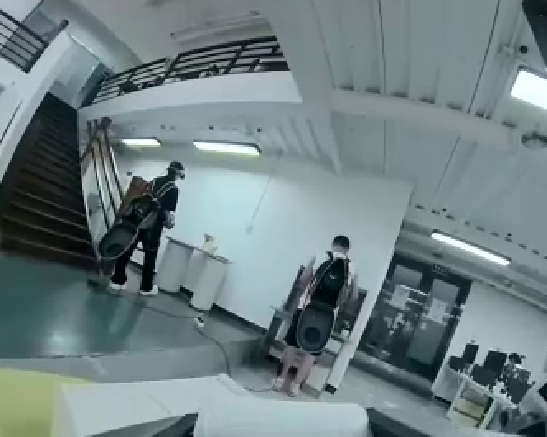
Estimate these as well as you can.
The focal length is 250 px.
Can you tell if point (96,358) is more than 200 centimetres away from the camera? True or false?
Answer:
false
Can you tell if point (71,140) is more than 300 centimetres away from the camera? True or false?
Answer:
true
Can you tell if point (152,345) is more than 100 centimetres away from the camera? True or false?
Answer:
true
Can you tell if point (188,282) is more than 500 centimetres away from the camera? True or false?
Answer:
false
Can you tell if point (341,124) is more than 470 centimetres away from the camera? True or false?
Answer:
false
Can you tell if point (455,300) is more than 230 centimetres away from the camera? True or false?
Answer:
true
